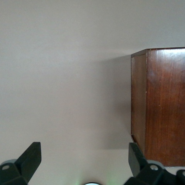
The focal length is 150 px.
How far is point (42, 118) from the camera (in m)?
0.66
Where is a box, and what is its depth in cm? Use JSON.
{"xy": [179, 107], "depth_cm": 40.5}
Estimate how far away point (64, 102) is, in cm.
64.1
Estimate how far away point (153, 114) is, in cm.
41.3
